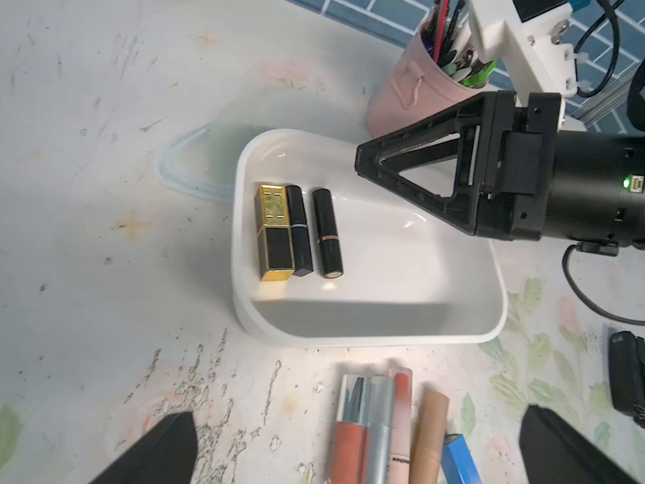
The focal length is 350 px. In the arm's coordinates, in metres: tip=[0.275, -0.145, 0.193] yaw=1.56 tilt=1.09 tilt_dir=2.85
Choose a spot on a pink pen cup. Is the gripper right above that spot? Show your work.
Pink pen cup: at (418, 89)
Spot straight below the gripper: (224, 436)
Gap right in the picture ≈ 0.121 m
Gap up in the picture ≈ 0.291 m
Picture right, in the arm's axes = (cos(yaw), sin(yaw)) = (cos(1.56), sin(1.56)) = (0.011, 1.000)
Picture up, in the arm's axes = (-sin(yaw), cos(yaw)) = (-1.000, 0.011)
Move = gap right * picture right + gap up * picture up = 0.121 * (0.011, 1.000) + 0.291 * (-1.000, 0.011) = (-0.290, 0.124) m
New position = tip + move = (0.275, -0.145) + (-0.290, 0.124) = (-0.015, -0.021) m
Length of the move = sqrt((-0.290)^2 + 0.124^2) = 0.315 m
Lined up (within 0.02 m)? 0.315 >= 0.02, so no
